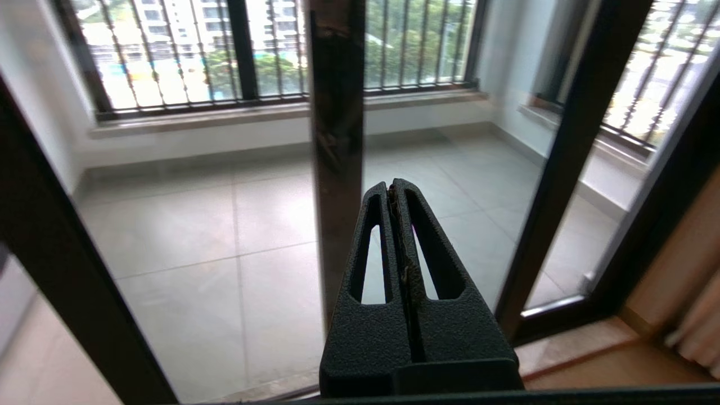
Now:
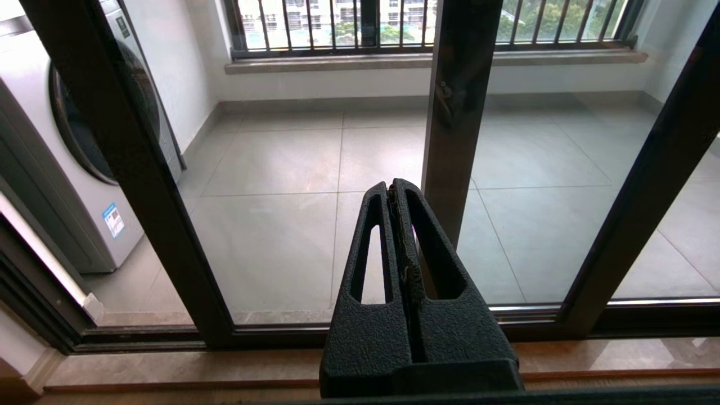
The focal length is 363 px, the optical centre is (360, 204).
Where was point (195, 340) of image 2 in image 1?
out of view
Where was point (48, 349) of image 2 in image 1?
out of view
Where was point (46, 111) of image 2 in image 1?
out of view
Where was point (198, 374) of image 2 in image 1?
out of view
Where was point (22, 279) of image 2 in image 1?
out of view
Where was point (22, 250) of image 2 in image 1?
out of view
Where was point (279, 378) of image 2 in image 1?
out of view
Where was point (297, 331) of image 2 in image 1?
out of view
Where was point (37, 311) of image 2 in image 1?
out of view
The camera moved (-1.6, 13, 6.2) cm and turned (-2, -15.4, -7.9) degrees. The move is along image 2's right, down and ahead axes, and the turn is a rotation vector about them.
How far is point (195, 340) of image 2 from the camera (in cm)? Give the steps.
Match in image 1: out of view, so can't triangulate
Depth ≈ 99.0 cm
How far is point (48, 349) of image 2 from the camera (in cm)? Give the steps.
Match in image 1: out of view, so can't triangulate
Depth ≈ 92.2 cm
